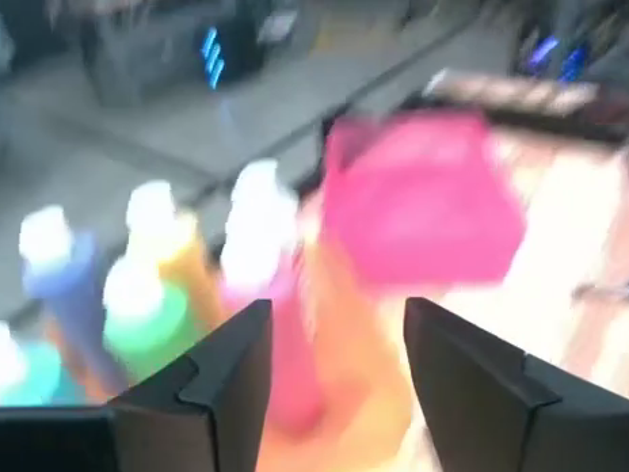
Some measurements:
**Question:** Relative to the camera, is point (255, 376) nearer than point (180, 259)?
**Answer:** yes

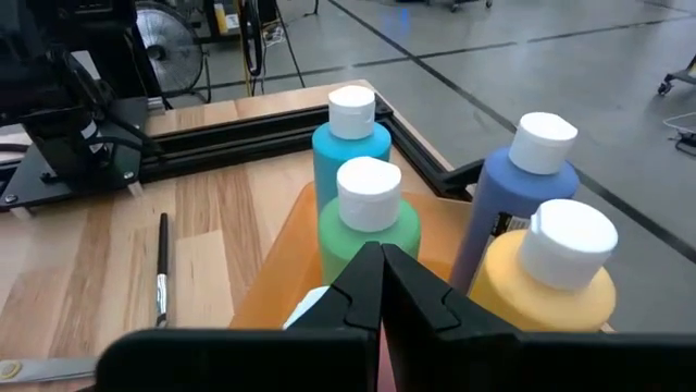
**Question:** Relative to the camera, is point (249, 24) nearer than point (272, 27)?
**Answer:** yes

